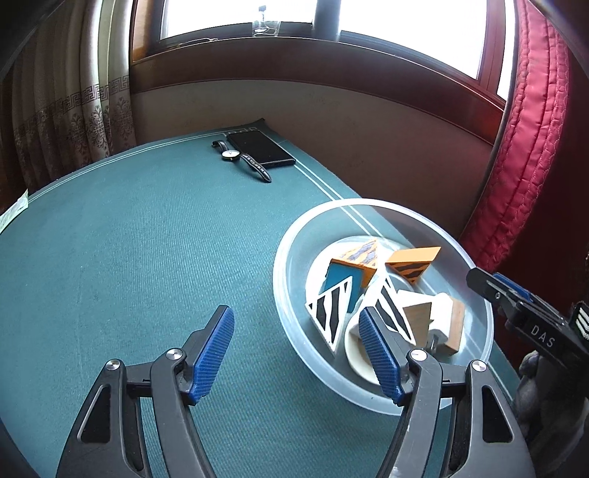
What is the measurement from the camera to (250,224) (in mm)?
247

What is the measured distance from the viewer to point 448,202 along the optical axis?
512 mm

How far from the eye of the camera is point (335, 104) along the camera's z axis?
431 millimetres

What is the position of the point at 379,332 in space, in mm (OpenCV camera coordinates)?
(37, 37, 90)

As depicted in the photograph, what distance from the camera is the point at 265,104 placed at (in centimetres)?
45.9

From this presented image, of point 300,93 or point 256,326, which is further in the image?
point 300,93

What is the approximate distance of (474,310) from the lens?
0.587 feet

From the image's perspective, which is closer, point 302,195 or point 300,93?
point 302,195

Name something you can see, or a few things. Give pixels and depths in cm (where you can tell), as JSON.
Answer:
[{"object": "wristwatch", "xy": [242, 159], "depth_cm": 32.3}, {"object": "patterned curtain", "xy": [70, 110]}, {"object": "red curtain", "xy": [522, 146]}, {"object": "black phone", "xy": [259, 146], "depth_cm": 37.8}, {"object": "clear round bowl", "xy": [290, 235]}]

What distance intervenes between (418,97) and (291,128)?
1.039ft

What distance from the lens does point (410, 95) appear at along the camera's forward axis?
0.37 meters

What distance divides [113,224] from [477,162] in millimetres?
766

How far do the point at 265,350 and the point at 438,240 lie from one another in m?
0.23

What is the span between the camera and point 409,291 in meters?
0.20

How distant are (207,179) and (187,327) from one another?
223 mm

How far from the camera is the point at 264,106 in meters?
0.46

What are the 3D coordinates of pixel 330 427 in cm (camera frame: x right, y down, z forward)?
(2.5, 12.4, 11.9)

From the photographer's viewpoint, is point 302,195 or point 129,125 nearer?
point 302,195
